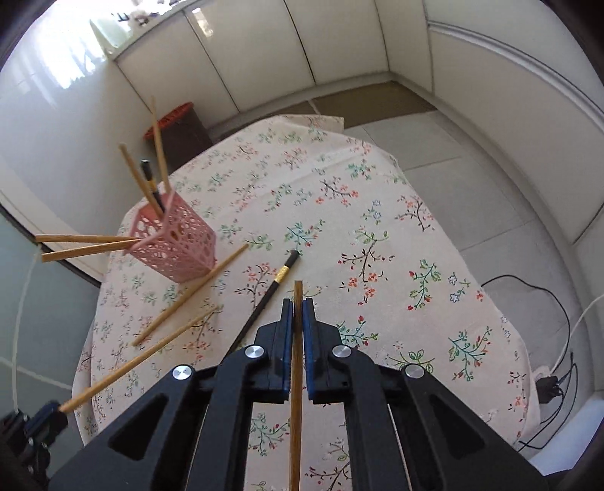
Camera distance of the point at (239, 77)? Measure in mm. 841 mm.
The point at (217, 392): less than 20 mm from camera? Nope.
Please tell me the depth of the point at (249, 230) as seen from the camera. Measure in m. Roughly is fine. 0.31 m.
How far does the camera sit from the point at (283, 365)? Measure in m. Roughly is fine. 0.08 m.
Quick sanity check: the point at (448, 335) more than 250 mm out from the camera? Nope.
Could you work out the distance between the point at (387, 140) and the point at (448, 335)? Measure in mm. 726 mm.
